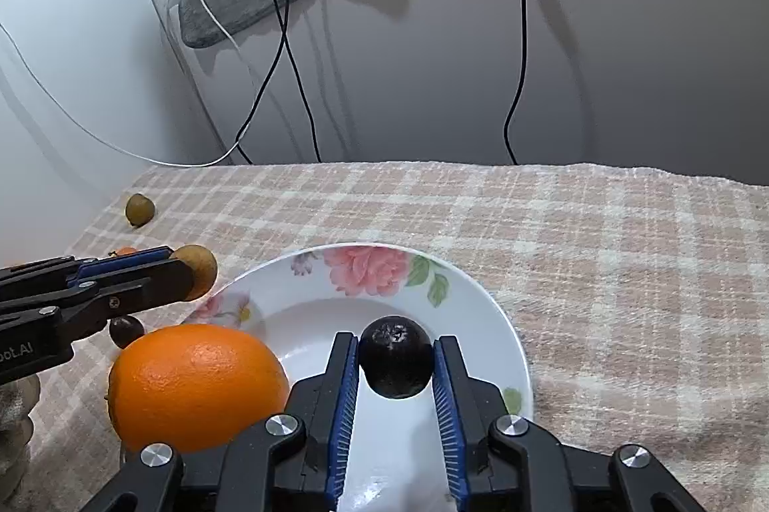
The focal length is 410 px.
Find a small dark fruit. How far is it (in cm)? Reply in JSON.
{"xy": [395, 366], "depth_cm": 10.9}
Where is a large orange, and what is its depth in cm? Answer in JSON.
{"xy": [198, 387], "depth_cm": 12.2}
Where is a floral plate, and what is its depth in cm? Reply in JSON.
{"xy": [455, 303], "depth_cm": 16.8}
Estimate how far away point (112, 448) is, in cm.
17.5
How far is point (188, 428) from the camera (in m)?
0.117
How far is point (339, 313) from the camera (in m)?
0.197
